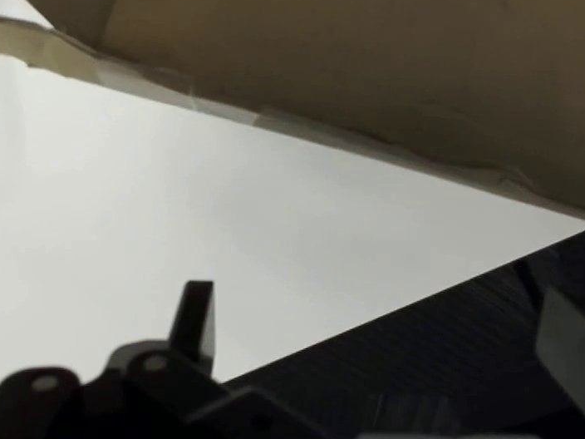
Say how far the point at (71, 354) is from the point at (155, 179). In metres, please. 0.155 m
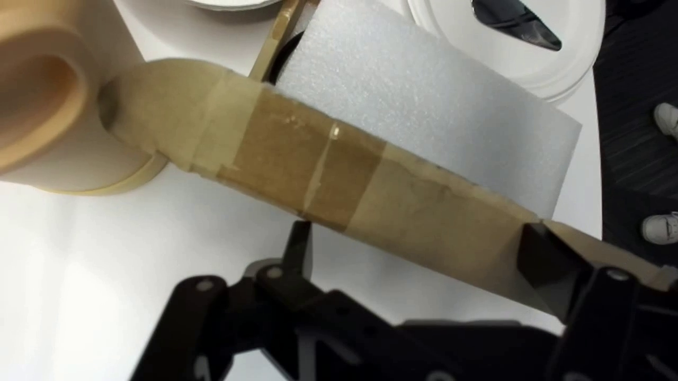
Say how far the point at (413, 225) is from the point at (243, 351). In metres, please. 0.075 m
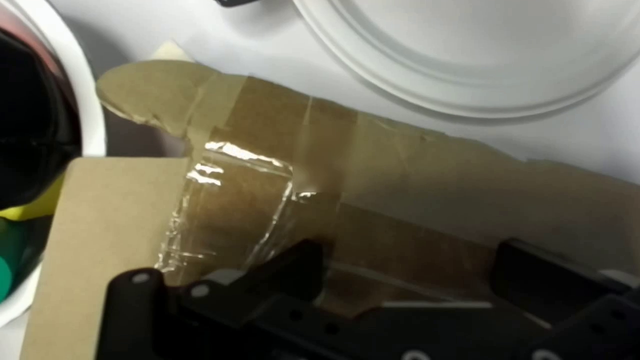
Say how far the point at (570, 87) is from the point at (15, 323). In metres, please. 0.299 m
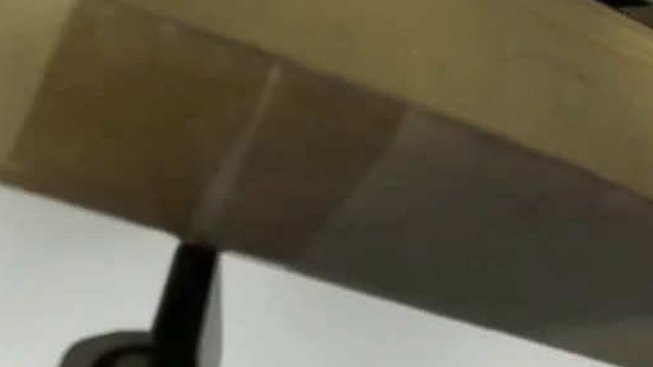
Say how far the point at (180, 101) is from the point at (643, 360). In metres, please. 0.104 m
